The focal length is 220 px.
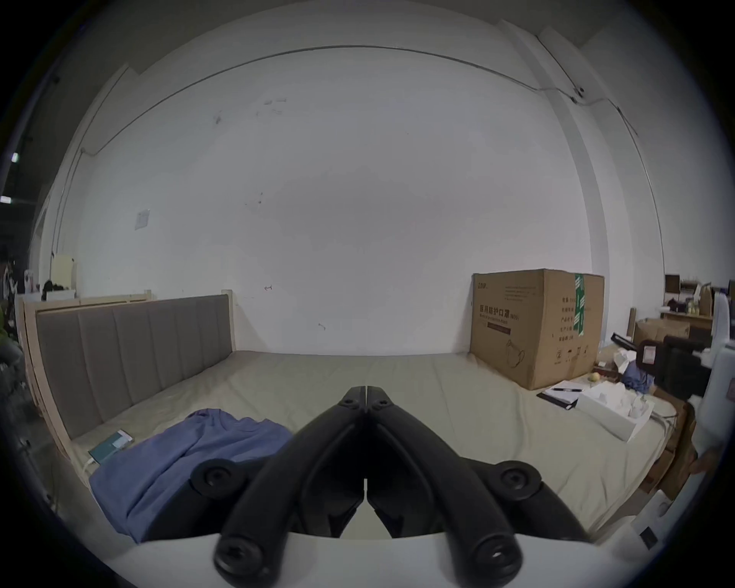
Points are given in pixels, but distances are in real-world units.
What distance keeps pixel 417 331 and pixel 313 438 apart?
1256mm

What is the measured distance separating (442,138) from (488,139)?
0.416 m

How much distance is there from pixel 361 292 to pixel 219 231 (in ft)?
3.397

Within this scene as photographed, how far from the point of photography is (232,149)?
1165mm

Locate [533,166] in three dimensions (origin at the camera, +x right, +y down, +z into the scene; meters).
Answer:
(1.351, -1.051, 1.236)

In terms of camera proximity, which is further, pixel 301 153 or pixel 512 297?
pixel 301 153

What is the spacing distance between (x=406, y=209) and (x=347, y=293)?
0.617 meters

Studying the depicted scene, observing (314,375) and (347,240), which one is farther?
(347,240)

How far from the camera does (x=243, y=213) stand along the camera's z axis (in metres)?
1.196

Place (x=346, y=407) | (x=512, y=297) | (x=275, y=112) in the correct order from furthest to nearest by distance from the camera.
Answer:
(x=275, y=112) → (x=512, y=297) → (x=346, y=407)

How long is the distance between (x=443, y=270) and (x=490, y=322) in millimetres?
420

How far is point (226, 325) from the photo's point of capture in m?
1.102

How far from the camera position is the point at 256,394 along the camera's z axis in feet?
2.233

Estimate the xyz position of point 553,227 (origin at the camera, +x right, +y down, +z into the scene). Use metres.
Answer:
(1.482, -0.538, 1.267)

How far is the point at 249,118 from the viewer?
1156 millimetres

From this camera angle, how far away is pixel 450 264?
126.1 cm

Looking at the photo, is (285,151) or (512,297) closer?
(512,297)

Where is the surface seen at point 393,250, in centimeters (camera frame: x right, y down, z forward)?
(15.0, -25.7, 124.6)

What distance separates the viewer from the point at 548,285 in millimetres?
656

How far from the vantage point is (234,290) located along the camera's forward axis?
121.3 cm

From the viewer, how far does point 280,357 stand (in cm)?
113.8

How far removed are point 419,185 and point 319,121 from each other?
85.0 centimetres

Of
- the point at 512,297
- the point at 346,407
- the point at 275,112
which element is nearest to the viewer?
the point at 346,407
